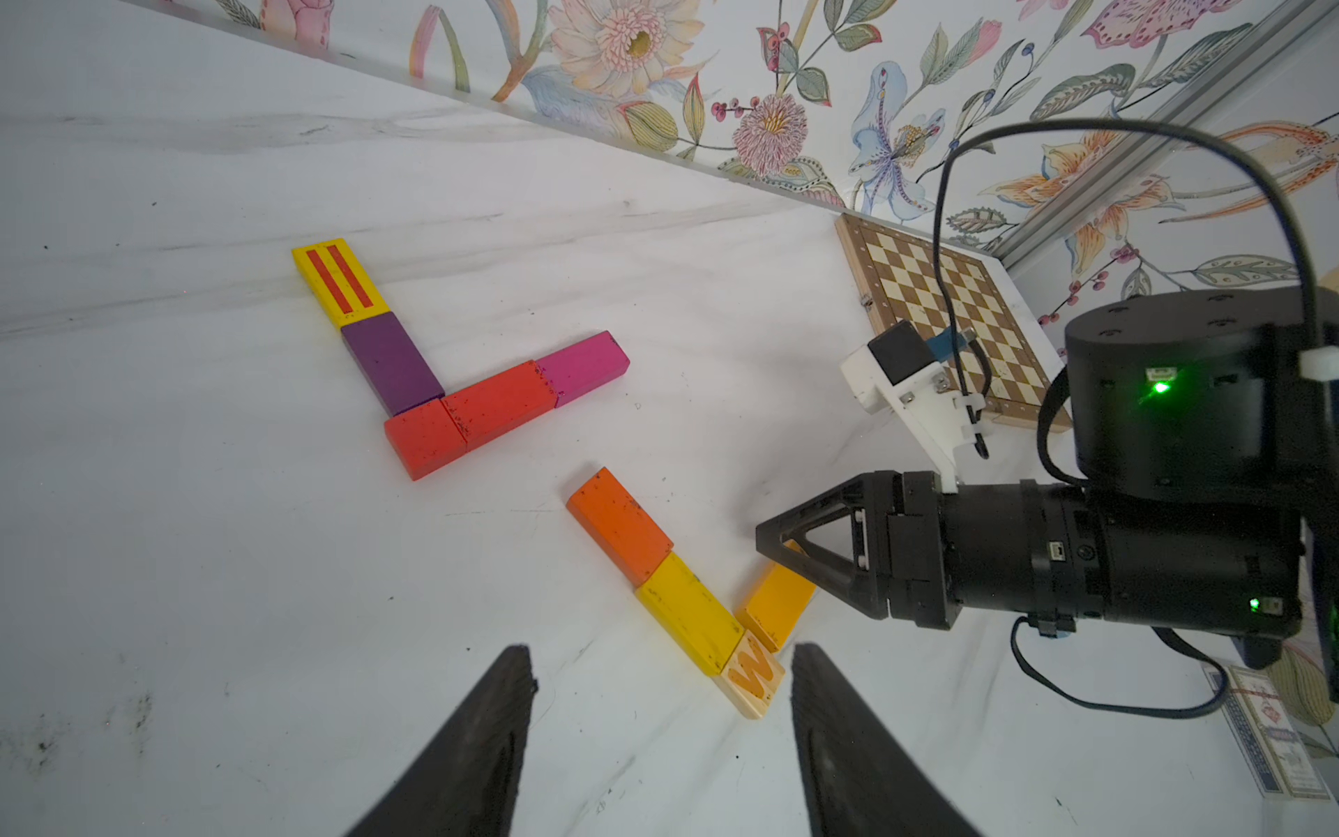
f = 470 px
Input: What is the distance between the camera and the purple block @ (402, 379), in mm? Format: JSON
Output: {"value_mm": 257}
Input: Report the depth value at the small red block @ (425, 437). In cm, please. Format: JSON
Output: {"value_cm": 24.6}
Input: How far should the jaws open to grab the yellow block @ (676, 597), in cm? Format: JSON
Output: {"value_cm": 3.1}
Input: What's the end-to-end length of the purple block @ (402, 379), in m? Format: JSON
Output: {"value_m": 0.059}
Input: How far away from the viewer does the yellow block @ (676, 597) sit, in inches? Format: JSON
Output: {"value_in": 10.1}
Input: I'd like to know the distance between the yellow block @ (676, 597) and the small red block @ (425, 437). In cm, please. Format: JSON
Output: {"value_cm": 15.6}
